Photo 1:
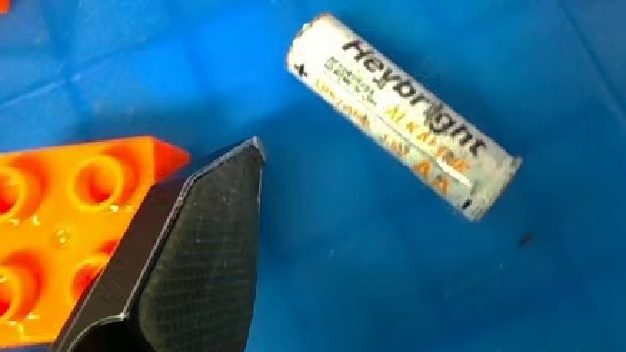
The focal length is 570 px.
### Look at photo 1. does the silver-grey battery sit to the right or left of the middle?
Right.

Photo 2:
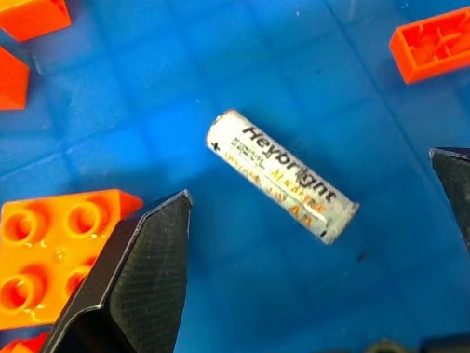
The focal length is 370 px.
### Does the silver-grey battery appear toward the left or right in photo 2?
Right.

